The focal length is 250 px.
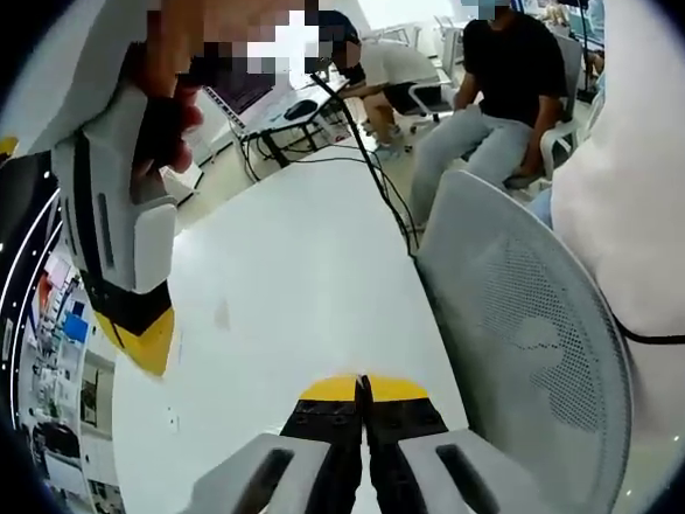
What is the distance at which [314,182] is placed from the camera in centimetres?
61.9

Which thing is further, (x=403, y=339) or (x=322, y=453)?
(x=403, y=339)

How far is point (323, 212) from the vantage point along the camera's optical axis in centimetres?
53.3

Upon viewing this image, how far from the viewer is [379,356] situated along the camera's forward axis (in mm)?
314

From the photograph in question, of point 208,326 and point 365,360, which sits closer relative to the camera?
point 365,360

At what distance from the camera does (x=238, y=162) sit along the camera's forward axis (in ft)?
10.876

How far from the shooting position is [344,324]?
0.364 m

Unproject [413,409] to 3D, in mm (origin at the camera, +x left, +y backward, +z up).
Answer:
(-24, -71, -53)

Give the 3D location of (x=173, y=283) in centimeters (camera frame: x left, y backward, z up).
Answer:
(55.8, -67.1, -8.4)

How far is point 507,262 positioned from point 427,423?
0.209 meters

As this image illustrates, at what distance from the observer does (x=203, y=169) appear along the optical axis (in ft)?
13.737

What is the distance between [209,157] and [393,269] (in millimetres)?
5190

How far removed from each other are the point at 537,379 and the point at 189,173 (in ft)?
15.504

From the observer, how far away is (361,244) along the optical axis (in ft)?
1.436

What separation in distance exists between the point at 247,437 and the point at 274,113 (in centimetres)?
85.4

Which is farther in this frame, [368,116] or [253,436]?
[368,116]

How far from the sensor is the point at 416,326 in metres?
0.318

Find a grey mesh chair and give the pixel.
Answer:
(528, 352)
